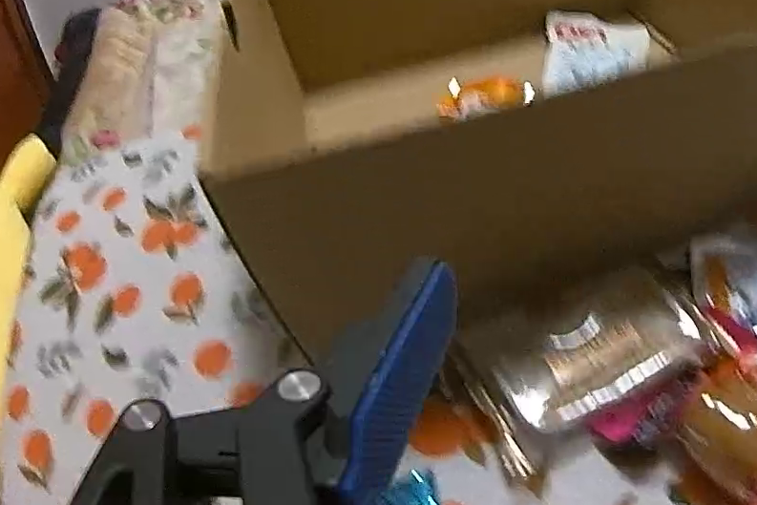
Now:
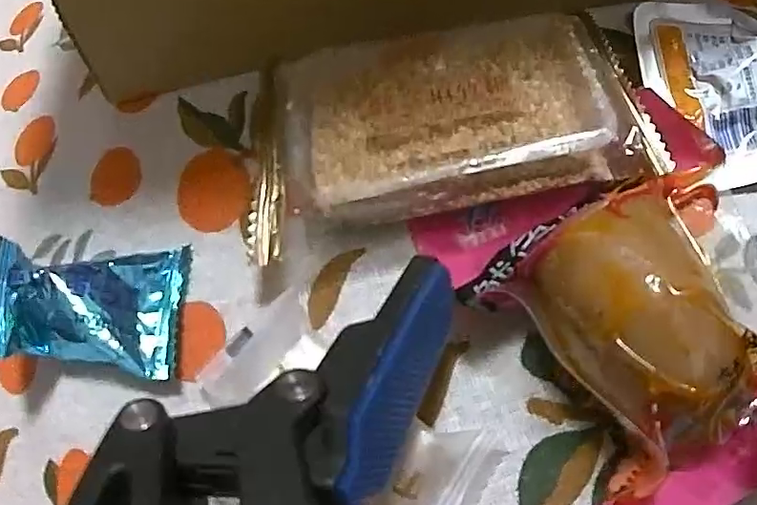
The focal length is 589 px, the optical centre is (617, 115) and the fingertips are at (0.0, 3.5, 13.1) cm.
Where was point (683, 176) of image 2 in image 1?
[745, 356]
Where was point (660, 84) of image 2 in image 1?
[716, 300]
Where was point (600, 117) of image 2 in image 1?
[690, 332]
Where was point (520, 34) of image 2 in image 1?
[618, 286]
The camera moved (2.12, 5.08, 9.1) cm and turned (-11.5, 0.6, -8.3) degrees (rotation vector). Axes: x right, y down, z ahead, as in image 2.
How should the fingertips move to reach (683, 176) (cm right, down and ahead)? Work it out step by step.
Same point in image 1: (745, 356)
Lens distortion: too large to triangulate
Depth by eye ≈ 15.0 cm
Right of the camera = (x - centre x) · depth / focal length = (683 - 617) · 15.0 / 589 = 1.7 cm
Down from the camera = (y - centre y) · depth / focal length = (176 - 115) · 15.0 / 589 = 1.6 cm
Offset = (right, down, depth) - fingertips = (1.7, 1.6, 15.0) - (0.0, 3.5, 13.1) = (1.7, -1.9, 1.9) cm
Is that point where the fingertips would close? no
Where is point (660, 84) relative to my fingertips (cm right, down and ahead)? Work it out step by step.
Same point in image 1: (716, 300)
Lens distortion: too large to triangulate
Depth by eye ≈ 17.9 cm
Right of the camera = (x - centre x) · depth / focal length = (660 - 617) · 17.9 / 589 = 1.3 cm
Down from the camera = (y - centre y) · depth / focal length = (84 - 115) · 17.9 / 589 = -0.9 cm
Offset = (right, down, depth) - fingertips = (1.3, -0.9, 17.9) - (0.0, 3.5, 13.1) = (1.3, -4.4, 4.8) cm
Is that point where the fingertips would close? no
